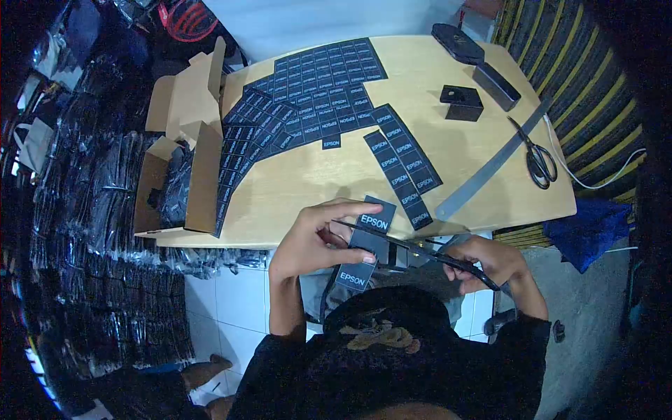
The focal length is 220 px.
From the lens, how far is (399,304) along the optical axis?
1.511 feet

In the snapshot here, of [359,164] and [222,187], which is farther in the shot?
[222,187]

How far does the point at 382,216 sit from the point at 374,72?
0.405 metres

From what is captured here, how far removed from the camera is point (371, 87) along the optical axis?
0.431 metres

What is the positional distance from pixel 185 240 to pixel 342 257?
45.7 cm

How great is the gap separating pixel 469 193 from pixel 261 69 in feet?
2.133

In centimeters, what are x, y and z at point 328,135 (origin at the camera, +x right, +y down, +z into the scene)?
(1.0, -15.9, 43.1)

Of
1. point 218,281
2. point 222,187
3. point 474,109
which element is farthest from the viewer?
point 218,281

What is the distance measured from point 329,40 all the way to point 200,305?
1681 millimetres

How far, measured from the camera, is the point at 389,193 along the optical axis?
376mm

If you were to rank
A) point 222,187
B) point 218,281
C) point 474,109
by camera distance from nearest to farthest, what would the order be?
point 474,109
point 222,187
point 218,281

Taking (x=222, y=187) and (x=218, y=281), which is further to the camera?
(x=218, y=281)

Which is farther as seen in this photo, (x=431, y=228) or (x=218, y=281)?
(x=218, y=281)

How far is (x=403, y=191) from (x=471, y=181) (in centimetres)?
14.1

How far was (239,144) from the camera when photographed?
1.604 feet

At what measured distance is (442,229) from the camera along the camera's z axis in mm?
334

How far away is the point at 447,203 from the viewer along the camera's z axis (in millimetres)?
341

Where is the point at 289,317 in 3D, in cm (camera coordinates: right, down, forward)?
(-5.3, 16.4, 30.3)

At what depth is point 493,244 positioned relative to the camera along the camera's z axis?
213 mm

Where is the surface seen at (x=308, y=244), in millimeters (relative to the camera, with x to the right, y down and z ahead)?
(-17, 37, 242)

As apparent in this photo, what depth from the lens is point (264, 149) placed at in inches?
18.32

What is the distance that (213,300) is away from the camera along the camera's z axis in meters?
1.234

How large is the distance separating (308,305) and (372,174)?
15.57 inches
